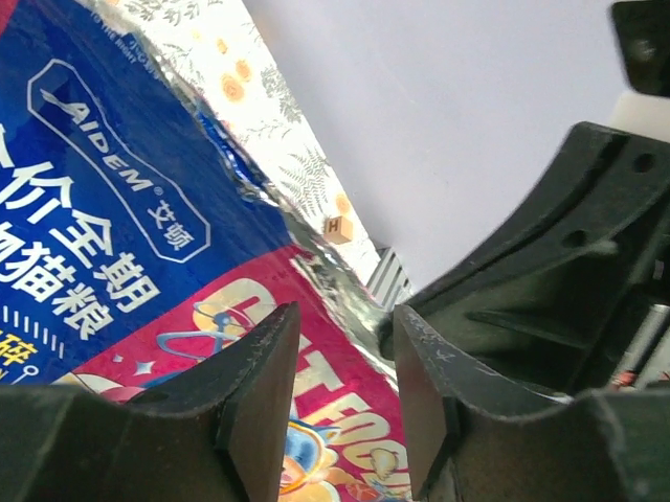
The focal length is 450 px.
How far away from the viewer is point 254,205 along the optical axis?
0.135 m

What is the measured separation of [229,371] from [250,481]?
2.0 cm

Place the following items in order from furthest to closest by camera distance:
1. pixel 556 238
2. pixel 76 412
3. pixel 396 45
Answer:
pixel 396 45
pixel 556 238
pixel 76 412

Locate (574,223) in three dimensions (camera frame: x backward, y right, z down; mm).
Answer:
(-158, 86, -10)

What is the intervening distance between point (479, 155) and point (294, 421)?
55.3 centimetres

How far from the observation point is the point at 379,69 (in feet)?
2.075

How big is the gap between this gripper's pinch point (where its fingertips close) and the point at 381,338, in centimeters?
2.4

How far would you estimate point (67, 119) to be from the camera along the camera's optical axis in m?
0.141

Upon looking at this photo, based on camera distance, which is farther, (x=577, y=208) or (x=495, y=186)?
(x=495, y=186)

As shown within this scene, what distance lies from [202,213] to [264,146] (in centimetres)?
46.2

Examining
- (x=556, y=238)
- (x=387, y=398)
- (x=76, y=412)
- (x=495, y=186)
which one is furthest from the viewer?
(x=495, y=186)

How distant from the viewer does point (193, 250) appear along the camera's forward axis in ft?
0.513

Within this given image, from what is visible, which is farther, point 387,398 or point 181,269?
point 387,398

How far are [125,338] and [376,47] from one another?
558 mm

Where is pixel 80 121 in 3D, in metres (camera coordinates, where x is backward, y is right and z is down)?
(-0.142, -0.079, -0.040)

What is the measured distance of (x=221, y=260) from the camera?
0.513 ft

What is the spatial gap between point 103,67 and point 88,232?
6.3 cm

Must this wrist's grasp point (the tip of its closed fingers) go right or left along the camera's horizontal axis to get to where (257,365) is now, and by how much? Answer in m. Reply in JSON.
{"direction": "left", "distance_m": 0.019}

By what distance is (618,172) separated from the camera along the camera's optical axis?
0.511 ft

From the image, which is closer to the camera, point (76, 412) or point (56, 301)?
point (76, 412)

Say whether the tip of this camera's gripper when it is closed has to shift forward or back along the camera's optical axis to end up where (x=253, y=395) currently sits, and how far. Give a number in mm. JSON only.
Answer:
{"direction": "back", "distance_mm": 68}

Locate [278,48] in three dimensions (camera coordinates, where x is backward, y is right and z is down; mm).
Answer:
(-668, -82, -299)

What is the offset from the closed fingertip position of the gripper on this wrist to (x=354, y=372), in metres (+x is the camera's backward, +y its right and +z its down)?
(-0.027, 0.005, 0.028)

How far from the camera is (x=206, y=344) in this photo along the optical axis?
0.574 feet

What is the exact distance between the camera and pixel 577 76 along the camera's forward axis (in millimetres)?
542

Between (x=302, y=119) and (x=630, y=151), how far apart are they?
0.556 meters

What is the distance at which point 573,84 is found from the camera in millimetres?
549
